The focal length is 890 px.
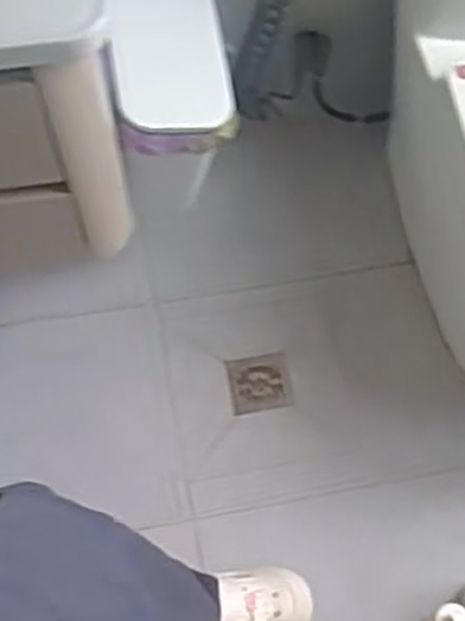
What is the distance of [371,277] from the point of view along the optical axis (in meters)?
1.613

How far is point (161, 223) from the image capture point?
1.704 meters

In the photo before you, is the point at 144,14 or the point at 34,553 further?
the point at 144,14

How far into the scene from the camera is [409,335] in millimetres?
1583

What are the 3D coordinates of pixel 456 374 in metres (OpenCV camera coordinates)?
(0.397, 0.113, 1.564)

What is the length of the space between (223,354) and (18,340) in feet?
1.144

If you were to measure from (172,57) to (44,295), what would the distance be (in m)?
0.555

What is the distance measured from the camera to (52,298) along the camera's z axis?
1591mm

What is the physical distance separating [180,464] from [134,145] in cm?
54.6

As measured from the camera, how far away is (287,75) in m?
1.586

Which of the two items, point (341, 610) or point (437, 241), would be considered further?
point (437, 241)

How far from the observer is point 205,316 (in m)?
1.584

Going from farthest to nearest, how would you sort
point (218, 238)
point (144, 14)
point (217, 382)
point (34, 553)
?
point (218, 238)
point (217, 382)
point (144, 14)
point (34, 553)

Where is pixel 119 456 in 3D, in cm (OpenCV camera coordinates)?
(-18.8, 24.4, 149.1)

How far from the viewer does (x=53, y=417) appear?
4.964 ft

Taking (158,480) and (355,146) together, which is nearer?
(158,480)

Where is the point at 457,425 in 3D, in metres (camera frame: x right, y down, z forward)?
(0.388, 0.198, 1.513)

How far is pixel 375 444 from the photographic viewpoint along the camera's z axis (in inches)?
58.94

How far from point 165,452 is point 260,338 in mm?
257

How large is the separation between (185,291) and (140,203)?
0.634 ft

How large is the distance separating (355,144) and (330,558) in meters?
0.746

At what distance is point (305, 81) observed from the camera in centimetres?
156.9

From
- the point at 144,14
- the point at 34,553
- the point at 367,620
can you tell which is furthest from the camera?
the point at 367,620
